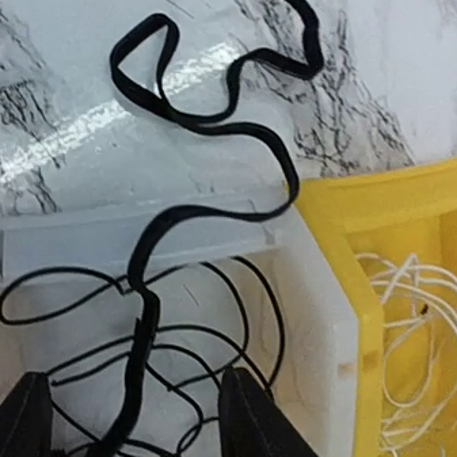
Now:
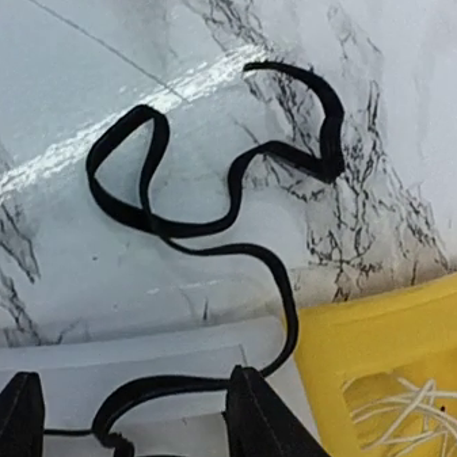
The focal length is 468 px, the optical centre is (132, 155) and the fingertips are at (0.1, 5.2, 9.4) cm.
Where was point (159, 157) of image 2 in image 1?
[171, 55]
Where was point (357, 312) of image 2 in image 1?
[348, 181]
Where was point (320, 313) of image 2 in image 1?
[316, 180]
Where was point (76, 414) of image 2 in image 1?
[113, 257]
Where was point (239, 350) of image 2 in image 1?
[249, 203]
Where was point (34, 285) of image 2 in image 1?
[60, 171]
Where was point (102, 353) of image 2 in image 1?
[129, 210]
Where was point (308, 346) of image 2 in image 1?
[308, 200]
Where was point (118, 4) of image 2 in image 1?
out of view
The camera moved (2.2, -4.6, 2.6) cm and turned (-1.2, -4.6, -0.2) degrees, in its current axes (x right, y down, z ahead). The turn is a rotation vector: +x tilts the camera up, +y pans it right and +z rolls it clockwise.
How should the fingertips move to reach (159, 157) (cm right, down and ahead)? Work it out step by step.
Same point in image 1: (171, 55)
Lens distortion: small
Corrected for the turn = (171, 55) rotated by (1.2, 4.6, 0.2) degrees = (210, 44)
Disparity in y = 44 - 157 = -113 px
Pixels from centre = 44 - 155 = -111 px
Depth = (focal length * move down - pixels from centre * move ahead) / disparity = (468 * (-4.6) - (-111) * 2.6) / (-113) = (-2152.8 - (-288.6)) / (-113) = -1864.2 / (-113) = 16.5 cm
Right of the camera = (x - centre x) * depth / focal length = (159 - 132) * 16.5 / 468 = 1.0 cm
Down from the camera = (y - centre y) * depth / focal length = (157 - 155) * 16.5 / 468 = 0.1 cm
From the fingertips = (right, down, depth) - fingertips = (1.0, 0.1, 16.5) - (0.1, 5.2, 9.4) = (0.9, -5.1, 7.1) cm
Between the fingers? no
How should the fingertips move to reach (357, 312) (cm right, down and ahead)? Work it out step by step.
Same point in image 1: (348, 181)
Lens distortion: too large to triangulate
Depth ~ 14.0 cm
Right of the camera ~ 7.6 cm
Down from the camera ~ 5.3 cm
From the fingertips = (right, down, depth) - fingertips = (7.6, 5.3, 14.0) - (0.1, 5.2, 9.4) = (7.5, 0.1, 4.6) cm
Between the fingers? no
